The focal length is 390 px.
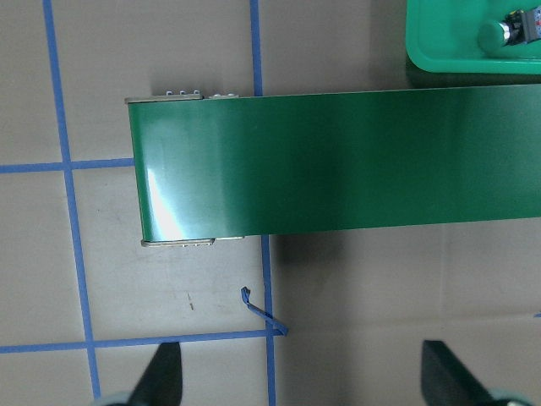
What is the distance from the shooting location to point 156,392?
0.11 metres

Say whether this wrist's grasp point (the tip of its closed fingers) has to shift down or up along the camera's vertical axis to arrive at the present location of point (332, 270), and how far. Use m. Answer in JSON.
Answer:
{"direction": "down", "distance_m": 0.032}

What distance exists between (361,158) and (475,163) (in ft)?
0.42

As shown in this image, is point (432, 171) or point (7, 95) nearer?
point (432, 171)

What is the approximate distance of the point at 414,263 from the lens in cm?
52.6

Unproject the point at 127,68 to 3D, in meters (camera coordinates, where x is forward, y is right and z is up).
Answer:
(0.468, -0.176, 0.160)

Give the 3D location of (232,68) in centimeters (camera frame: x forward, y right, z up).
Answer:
(47.4, -5.0, 16.2)

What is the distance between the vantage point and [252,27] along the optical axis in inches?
18.40

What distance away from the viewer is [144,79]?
1.544ft

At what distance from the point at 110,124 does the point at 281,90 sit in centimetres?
21.3

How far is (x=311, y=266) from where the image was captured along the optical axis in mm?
519

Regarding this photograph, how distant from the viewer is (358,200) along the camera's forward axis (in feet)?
1.42

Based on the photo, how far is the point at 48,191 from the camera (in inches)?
19.09

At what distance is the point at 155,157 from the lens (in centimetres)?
41.6

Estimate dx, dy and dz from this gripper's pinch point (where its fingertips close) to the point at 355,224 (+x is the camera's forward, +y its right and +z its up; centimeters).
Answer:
(27.6, 7.9, 3.4)

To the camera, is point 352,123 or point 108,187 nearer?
point 352,123

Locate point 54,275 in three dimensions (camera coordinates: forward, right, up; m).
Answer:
(0.503, -0.283, -0.094)

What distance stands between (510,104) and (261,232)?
30.7 cm

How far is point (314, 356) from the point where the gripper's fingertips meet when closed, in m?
0.41

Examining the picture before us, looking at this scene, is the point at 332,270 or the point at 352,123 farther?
the point at 332,270

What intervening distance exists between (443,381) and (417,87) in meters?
0.43

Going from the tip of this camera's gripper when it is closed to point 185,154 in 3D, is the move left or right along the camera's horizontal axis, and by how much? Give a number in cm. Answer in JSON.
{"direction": "left", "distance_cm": 10.6}

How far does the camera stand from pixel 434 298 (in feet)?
1.76

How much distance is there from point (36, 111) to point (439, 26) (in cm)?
49.9

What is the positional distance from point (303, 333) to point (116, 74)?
0.41 m
